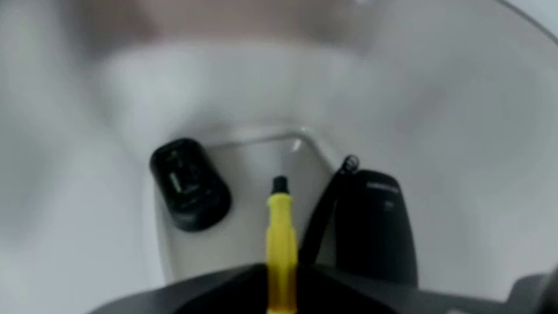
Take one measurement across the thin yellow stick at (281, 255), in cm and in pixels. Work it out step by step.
Real span ~ 2.0 cm
Edge pixels: (266, 255), (297, 255)
Span in pixels = 297 - 266 = 31 px
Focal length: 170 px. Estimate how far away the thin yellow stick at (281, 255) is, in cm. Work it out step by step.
Depth = focal length * real span / span in pixels = 170 * 2.0 / 31 = 11.0 cm
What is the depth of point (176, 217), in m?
0.13
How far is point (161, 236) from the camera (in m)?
0.13
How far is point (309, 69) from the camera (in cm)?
18.4
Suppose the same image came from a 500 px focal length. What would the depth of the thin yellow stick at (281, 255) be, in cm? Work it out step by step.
Depth = focal length * real span / span in pixels = 500 * 2.0 / 31 = 32.3 cm
